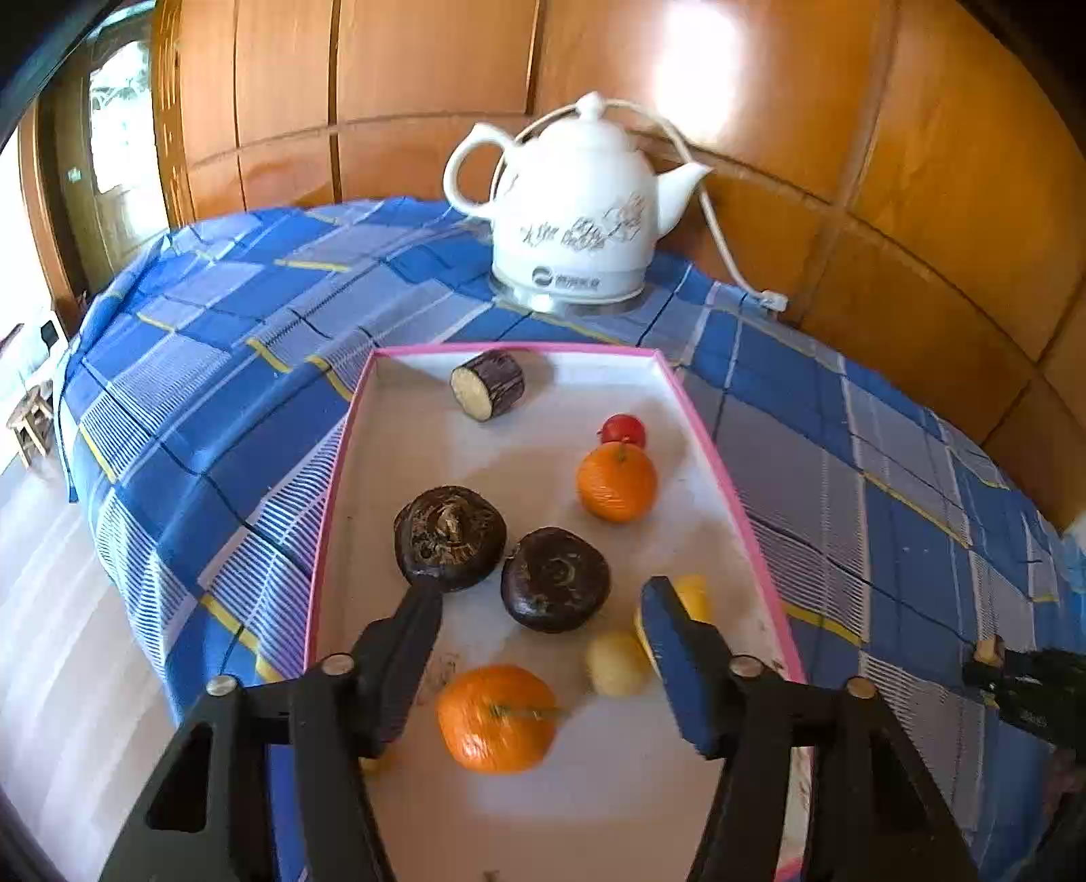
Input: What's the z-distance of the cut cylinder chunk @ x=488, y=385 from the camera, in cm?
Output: 22.0 centimetres
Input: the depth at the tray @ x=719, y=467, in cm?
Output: 20.1 centimetres
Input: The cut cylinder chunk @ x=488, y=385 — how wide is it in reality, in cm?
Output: 4.2 centimetres
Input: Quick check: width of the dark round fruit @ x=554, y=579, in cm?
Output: 4.1 centimetres
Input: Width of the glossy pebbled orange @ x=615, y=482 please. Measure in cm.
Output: 3.9 centimetres
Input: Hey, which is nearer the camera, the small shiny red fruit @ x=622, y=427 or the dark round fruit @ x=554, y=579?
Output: the dark round fruit
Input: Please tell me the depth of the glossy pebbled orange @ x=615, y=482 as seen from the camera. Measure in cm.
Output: 18.5 centimetres
